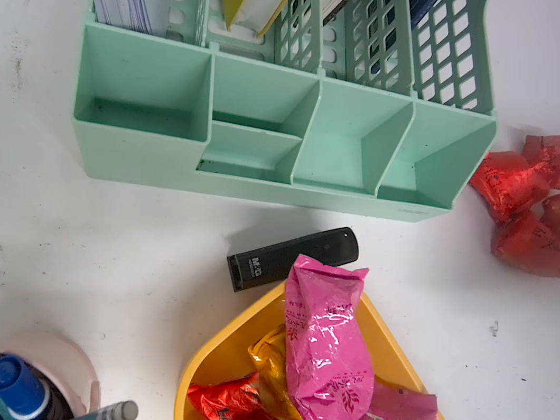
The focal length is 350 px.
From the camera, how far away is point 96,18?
0.222m

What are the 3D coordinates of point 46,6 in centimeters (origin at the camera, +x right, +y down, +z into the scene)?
(-20.3, -16.6, 29.1)

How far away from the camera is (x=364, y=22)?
384mm

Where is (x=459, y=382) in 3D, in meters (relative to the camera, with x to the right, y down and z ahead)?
(0.171, 0.160, 0.372)

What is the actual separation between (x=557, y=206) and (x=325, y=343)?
1.119 feet

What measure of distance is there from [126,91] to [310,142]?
0.163 m

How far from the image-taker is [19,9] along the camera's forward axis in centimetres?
28.1

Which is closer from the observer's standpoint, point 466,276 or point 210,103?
point 210,103

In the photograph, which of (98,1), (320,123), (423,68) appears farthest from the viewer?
(423,68)

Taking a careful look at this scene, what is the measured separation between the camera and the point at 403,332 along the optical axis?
360mm

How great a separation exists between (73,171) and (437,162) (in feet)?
1.114

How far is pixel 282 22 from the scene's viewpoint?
358mm

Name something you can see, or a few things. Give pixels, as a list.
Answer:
- pen cup (67,367)

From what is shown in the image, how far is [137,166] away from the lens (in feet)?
0.837

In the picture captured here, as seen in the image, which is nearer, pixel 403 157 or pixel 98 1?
pixel 98 1

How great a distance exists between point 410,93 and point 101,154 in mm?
241

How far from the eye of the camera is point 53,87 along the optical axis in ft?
0.909

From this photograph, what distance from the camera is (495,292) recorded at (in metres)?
0.419
